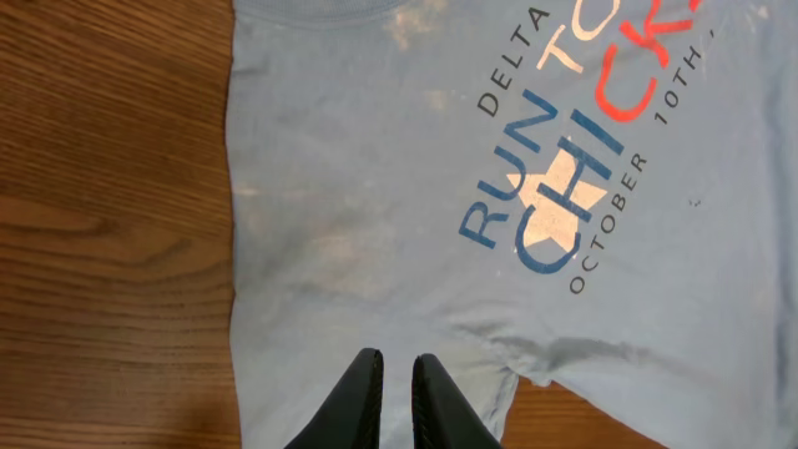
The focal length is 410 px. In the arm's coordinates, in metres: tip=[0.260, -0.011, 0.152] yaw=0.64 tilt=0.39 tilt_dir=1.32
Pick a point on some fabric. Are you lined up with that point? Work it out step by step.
Fabric: at (514, 164)
Where the gripper would land: (318, 226)
Error right in the picture ~ 0.134 m
Error up in the picture ~ 0.036 m
Picture right, in the arm's axes = (cos(yaw), sin(yaw)) = (cos(0.64), sin(0.64)) = (0.802, 0.597)
Picture up, in the arm's axes = (-sin(yaw), cos(yaw)) = (-0.597, 0.802)
Move = error right * picture right + error up * picture up = 0.134 * (0.802, 0.597) + 0.036 * (-0.597, 0.802) = (0.086, 0.109) m
New position = tip + move = (0.260, -0.011) + (0.086, 0.109) = (0.346, 0.098) m
Length of the move = sqrt(0.086**2 + 0.109**2) = 0.139 m
Lined up (within 0.02 m)? 0.139 >= 0.02, so no
